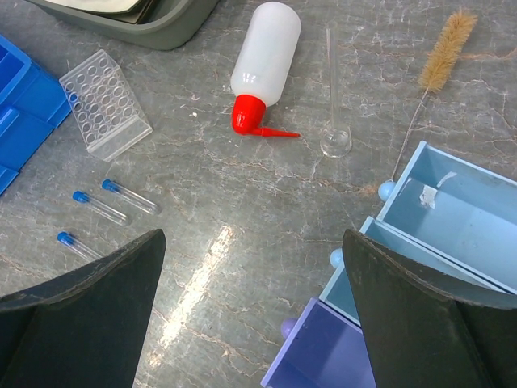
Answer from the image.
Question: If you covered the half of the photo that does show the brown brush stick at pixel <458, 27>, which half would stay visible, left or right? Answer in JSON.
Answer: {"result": "left"}

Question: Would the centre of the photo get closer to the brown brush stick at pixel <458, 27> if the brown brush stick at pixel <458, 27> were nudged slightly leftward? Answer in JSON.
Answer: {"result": "yes"}

